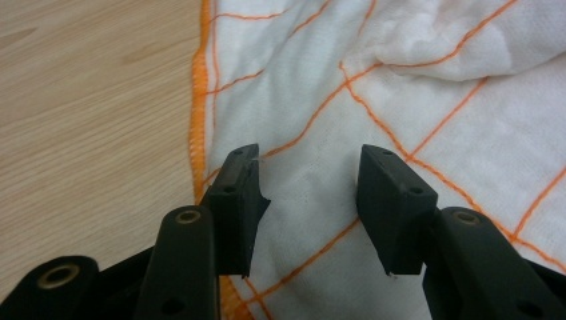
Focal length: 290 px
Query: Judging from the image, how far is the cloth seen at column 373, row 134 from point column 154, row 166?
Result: ~93 millimeters.
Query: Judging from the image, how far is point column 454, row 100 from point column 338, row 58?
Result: ~56 millimeters.
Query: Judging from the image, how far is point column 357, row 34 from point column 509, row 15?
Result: ~61 millimeters.
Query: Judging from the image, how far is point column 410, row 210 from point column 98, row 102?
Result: ~143 millimeters.
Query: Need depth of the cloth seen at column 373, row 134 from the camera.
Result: ~122 millimeters.
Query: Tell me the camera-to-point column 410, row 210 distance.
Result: ~67 millimeters.
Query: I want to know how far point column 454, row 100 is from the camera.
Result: ~127 millimeters.
